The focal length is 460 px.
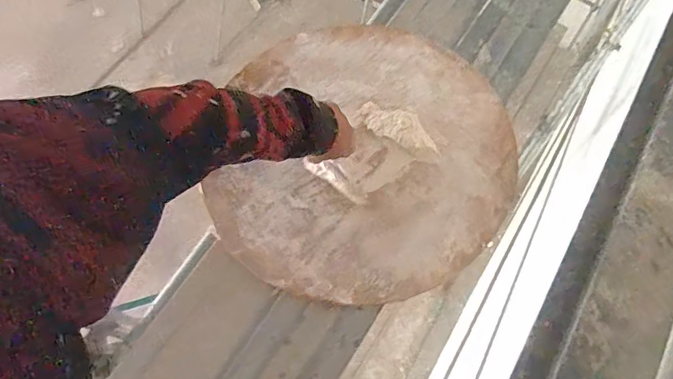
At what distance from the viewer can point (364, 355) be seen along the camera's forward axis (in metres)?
2.581

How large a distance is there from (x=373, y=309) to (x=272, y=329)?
6.77 inches

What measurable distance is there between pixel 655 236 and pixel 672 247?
3.7cm

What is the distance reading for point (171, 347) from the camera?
2.566ft

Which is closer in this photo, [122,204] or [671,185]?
[122,204]

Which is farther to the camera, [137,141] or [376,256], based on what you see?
[376,256]

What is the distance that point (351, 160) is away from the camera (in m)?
0.894

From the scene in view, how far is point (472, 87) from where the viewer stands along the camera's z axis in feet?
3.138

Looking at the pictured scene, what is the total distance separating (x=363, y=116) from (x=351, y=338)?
16.78 inches

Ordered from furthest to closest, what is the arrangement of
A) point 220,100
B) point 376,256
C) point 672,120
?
point 672,120 → point 376,256 → point 220,100

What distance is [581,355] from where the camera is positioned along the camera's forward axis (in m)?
0.840

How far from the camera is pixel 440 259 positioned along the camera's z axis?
796mm

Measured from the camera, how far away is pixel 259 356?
2.510ft

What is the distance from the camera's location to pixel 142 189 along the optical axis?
38.1cm

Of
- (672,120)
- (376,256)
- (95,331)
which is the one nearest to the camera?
(376,256)

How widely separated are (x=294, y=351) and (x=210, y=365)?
0.142 m

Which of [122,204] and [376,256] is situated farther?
[376,256]

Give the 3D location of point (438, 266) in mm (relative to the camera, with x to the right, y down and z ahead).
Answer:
(173, 132, 789)

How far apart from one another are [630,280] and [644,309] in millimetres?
56

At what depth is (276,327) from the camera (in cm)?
77.8

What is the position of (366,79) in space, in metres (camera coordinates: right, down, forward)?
(0.063, -0.232, 0.974)

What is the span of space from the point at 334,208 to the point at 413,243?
15.4cm

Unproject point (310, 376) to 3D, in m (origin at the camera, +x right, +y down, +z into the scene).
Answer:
(-0.040, 0.296, 0.735)
